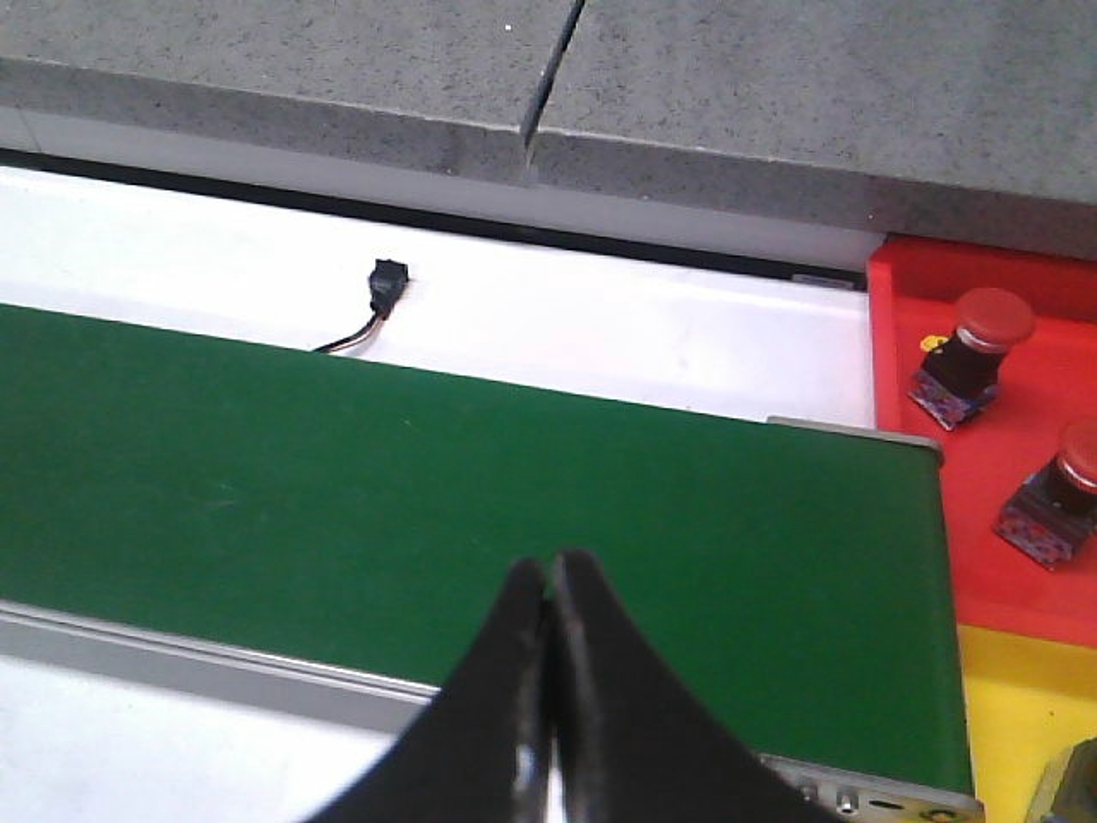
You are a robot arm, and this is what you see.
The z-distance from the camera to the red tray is 51.7cm.
